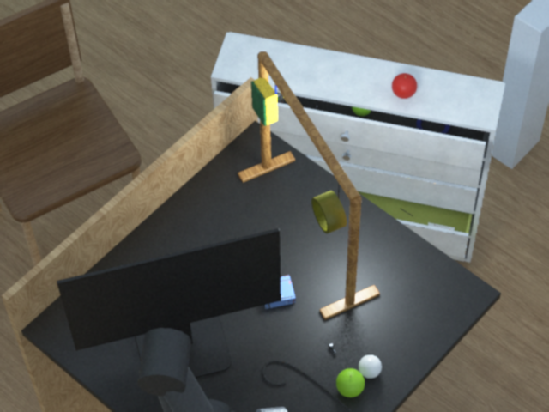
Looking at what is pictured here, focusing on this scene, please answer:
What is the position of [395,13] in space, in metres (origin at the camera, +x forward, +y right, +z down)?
(5.272, 0.458, -0.727)

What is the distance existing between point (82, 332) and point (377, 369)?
2.369 ft

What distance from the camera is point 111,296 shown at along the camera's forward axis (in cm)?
320.6

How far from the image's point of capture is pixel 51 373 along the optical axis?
12.543 ft

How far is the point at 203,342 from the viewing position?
3.511 metres

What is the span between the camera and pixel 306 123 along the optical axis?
10.803ft

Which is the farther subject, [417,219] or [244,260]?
[417,219]

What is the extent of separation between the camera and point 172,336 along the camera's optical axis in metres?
3.052

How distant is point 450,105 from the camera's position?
13.461 ft

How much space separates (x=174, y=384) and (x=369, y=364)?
23.41 inches

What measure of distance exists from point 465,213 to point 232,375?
1.380 metres

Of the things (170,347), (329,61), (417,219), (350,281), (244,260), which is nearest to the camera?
(170,347)

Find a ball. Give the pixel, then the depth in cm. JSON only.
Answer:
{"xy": [370, 366], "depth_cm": 341.8}

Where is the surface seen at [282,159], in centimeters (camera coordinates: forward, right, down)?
(382.3, 2.2, -12.8)

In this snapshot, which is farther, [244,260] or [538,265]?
[538,265]

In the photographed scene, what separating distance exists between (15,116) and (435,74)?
4.385ft

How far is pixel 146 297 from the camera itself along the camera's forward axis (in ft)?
10.663

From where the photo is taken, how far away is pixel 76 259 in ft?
11.703
